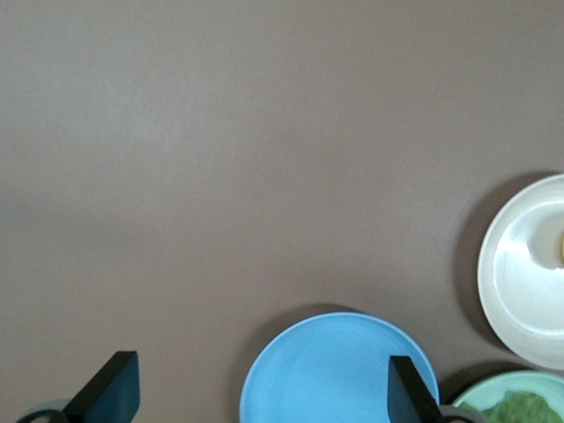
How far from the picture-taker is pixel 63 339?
426 mm

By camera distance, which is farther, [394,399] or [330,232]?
[330,232]

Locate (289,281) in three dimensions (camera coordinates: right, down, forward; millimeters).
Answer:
(7, 71, 431)

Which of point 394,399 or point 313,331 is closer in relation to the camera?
point 394,399

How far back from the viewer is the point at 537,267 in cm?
43.0

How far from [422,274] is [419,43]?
237mm

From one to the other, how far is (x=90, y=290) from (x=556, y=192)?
1.578ft

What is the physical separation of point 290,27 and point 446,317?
33.7cm

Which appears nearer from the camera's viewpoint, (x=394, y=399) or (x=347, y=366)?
(x=394, y=399)

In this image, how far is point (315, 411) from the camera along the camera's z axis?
0.431m

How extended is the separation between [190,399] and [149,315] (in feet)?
0.318

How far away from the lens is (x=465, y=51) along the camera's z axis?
0.428 m

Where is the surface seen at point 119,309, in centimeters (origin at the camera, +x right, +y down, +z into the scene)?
(-16.3, 9.9, 42.6)

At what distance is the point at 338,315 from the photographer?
1.347ft

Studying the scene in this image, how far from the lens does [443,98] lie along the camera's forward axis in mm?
429

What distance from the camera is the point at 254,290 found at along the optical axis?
43.0cm

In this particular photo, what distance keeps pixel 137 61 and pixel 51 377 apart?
327mm

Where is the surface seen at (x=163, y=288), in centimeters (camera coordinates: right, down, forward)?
(-11.9, 7.7, 42.7)

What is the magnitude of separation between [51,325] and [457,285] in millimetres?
415

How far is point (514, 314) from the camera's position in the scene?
0.430 meters

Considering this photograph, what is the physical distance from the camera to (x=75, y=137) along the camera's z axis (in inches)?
16.43
